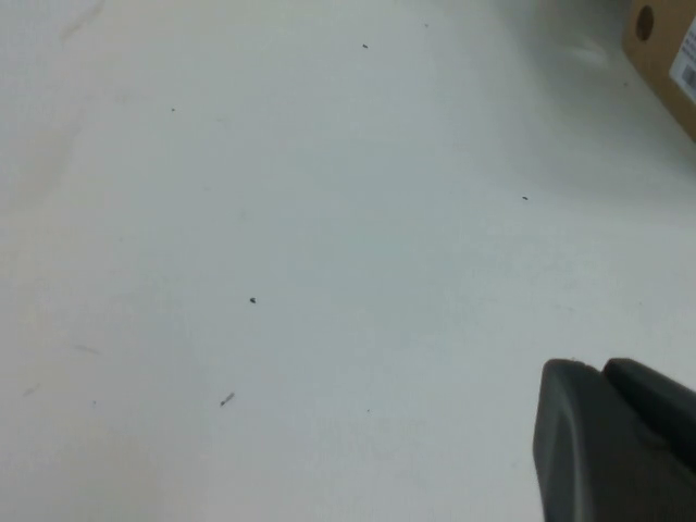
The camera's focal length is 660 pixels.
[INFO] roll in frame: 0
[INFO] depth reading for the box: 0.461 m
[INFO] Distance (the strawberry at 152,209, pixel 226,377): No strawberry visible
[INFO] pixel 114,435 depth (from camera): 0.225 m
